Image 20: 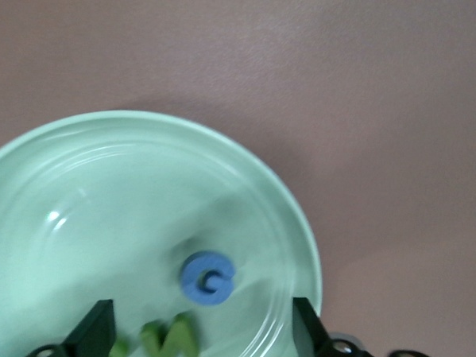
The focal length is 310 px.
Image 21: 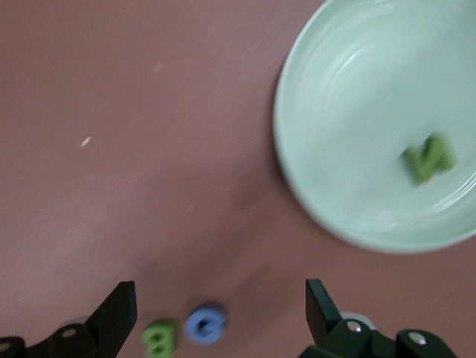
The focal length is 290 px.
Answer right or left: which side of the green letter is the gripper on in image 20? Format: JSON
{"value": "right"}
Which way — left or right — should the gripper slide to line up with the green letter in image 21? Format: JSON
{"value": "right"}
